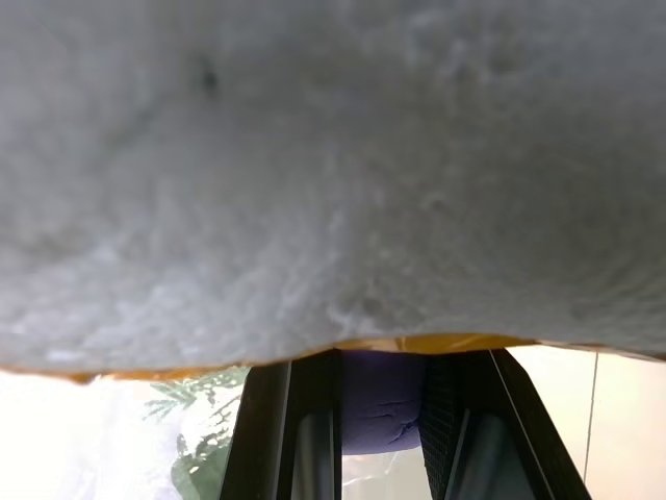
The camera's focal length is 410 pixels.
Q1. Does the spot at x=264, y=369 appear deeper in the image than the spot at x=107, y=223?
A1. Yes.

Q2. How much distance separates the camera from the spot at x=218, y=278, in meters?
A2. 0.047

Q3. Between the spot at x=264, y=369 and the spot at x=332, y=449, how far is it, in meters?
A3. 0.017

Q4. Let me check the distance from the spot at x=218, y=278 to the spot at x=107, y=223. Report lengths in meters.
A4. 0.013

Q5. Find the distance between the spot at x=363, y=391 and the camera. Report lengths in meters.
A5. 0.076

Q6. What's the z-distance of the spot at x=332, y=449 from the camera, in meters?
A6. 0.064

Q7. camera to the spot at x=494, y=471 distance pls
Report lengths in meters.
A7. 0.061

